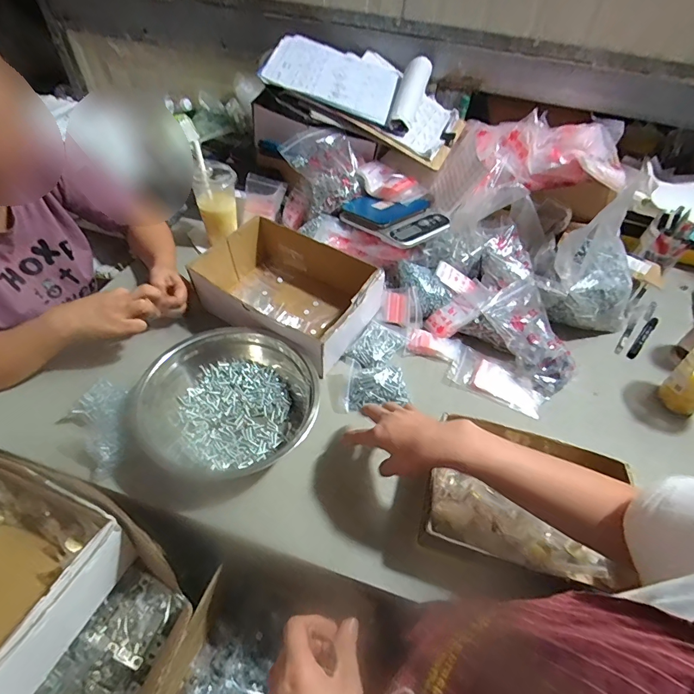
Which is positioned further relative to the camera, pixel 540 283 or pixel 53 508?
pixel 540 283

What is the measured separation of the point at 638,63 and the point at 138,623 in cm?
127.8

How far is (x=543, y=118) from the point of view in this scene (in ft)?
3.021

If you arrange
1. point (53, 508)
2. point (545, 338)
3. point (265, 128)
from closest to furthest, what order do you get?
point (53, 508)
point (545, 338)
point (265, 128)

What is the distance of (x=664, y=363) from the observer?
765 mm

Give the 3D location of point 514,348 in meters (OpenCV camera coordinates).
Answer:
(0.287, 0.002, 0.703)

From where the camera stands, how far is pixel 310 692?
0.343 m

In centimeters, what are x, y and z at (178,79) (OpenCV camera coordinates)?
(-46.0, -73.1, 112.4)

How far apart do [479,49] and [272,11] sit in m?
0.491

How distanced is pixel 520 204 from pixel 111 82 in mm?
1196

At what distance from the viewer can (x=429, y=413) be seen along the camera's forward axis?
0.707 metres

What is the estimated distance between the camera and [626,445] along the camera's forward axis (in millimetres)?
653

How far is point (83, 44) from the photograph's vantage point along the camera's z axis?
1.136 metres

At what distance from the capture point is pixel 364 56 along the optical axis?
0.944 metres

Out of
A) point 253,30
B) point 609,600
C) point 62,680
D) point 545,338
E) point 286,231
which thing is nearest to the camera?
point 609,600

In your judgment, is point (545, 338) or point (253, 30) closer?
point (545, 338)

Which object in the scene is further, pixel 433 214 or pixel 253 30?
pixel 253 30

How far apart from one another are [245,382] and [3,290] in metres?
0.467

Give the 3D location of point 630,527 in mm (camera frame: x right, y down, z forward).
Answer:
(251, 160, 364)

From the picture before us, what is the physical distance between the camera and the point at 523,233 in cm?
87.8

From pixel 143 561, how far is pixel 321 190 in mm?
726

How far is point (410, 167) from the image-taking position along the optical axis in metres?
0.916

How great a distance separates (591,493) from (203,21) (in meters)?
1.265
